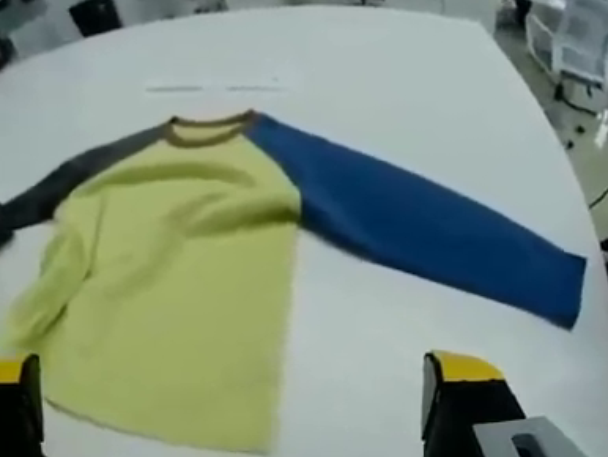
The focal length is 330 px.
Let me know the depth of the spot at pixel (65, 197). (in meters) 0.362
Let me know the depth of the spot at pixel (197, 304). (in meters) 0.264
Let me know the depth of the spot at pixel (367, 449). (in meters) 0.188
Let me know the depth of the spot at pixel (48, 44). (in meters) 1.441
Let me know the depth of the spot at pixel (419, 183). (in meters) 0.342
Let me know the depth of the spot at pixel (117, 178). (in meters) 0.373
